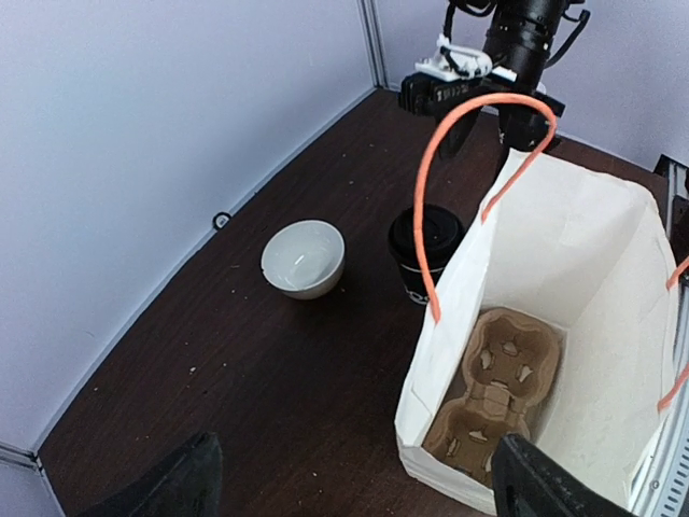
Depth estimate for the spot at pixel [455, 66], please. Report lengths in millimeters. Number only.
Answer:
218
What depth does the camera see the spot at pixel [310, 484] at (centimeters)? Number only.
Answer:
36.8
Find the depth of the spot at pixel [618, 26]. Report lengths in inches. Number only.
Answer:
16.7
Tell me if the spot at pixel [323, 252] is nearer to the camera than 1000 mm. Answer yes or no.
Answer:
Yes.
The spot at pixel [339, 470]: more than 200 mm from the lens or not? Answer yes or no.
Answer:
Yes.
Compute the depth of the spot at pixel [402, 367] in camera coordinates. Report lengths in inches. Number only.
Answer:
17.0
